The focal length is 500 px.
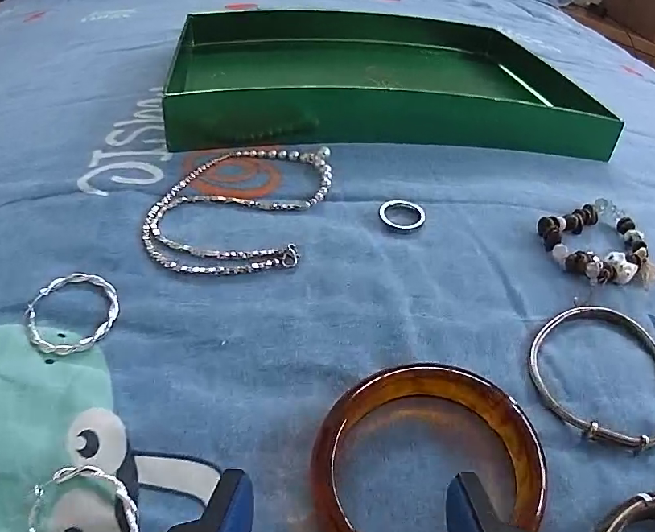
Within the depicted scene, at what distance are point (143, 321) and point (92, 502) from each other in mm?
73

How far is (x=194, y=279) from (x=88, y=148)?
144mm

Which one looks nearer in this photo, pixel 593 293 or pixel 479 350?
pixel 479 350

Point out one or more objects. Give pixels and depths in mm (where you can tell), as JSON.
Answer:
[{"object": "empty green tray", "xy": [386, 122], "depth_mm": 279}, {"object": "chain necklace", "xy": [220, 193]}, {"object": "amber bangle", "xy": [423, 386]}, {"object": "dark brown bangle", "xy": [652, 515]}]

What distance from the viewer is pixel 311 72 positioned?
37.4 centimetres

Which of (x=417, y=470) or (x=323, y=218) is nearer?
(x=417, y=470)

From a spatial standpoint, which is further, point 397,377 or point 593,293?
point 593,293

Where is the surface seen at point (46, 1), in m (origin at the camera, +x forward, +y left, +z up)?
(0.760, 0.546, 0.546)

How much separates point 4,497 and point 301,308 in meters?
0.131

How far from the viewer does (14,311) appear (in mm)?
181

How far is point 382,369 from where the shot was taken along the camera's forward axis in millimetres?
172

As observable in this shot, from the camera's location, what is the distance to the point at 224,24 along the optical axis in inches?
16.44

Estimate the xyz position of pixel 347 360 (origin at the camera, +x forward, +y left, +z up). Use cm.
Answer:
(17.4, -0.7, -3.4)

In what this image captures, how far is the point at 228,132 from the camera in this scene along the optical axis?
26.6cm

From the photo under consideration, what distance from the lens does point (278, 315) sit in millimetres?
188

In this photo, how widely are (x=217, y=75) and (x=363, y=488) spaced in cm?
32.6

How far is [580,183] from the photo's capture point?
0.940ft

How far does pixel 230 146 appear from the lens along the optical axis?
0.271 meters
